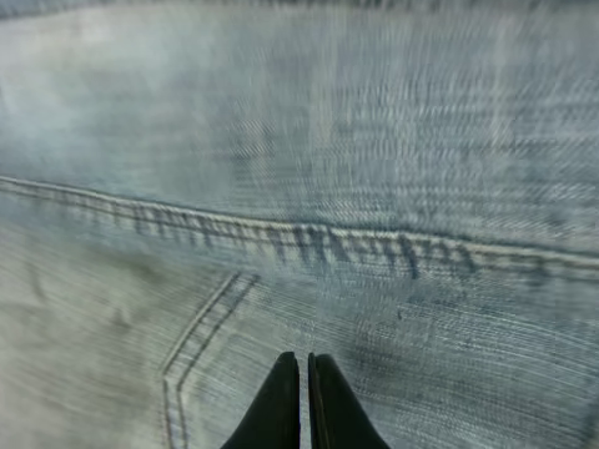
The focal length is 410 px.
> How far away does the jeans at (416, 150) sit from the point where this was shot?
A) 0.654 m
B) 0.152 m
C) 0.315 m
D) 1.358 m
B) 0.152 m
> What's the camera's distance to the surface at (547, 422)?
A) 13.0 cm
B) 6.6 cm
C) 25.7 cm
A) 13.0 cm
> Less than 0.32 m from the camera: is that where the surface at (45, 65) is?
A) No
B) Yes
B) Yes
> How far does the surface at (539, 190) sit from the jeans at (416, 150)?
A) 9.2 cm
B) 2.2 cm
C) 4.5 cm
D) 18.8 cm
C) 4.5 cm
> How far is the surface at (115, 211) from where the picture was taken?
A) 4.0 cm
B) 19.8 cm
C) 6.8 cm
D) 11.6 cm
B) 19.8 cm
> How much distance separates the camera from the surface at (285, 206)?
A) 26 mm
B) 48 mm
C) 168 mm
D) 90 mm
C) 168 mm
